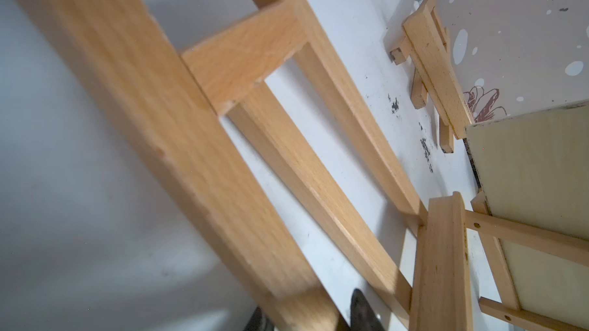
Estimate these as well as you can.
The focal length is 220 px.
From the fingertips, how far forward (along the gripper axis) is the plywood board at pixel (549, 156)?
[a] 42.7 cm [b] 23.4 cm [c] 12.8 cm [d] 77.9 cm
c
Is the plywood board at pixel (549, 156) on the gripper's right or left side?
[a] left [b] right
b
